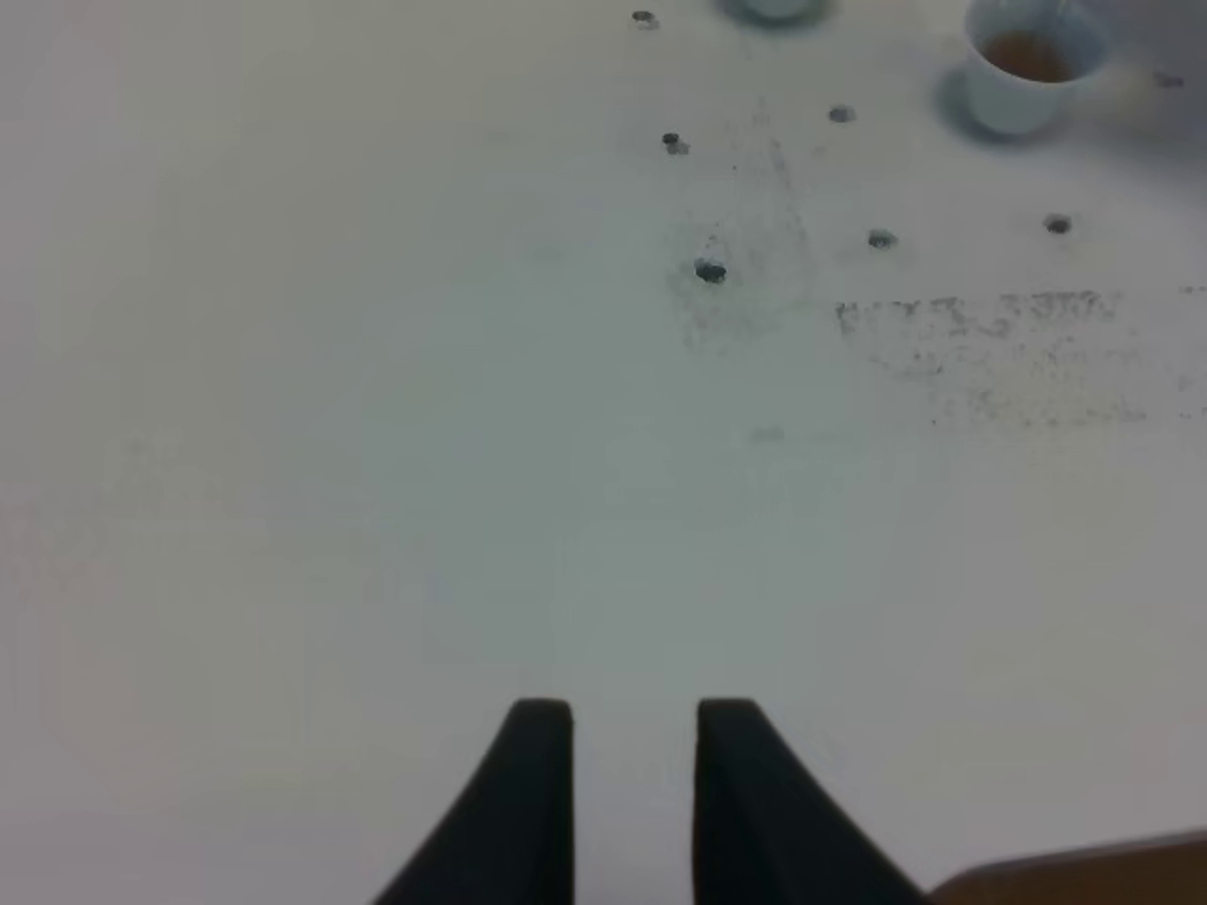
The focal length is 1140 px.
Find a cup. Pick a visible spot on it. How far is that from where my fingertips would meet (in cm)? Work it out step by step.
Where the fingertips would meet: pixel (644, 738), depth: about 12.4 cm
Cup: pixel (1011, 104), depth: about 45.0 cm
Forward = object depth - fingertip depth = 45.0 - 12.4 = 32.6 cm
Right of the fingertips: about 15.2 cm
Down from the fingertips: about -16.9 cm
Distance = sqrt(forward^2 + right^2 + down^2) = sqrt(32.6^2 + 15.2^2 + (-16.9)^2) = 39.7 cm
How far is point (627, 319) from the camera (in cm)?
41.3
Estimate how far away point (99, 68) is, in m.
0.46
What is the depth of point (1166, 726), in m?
0.35
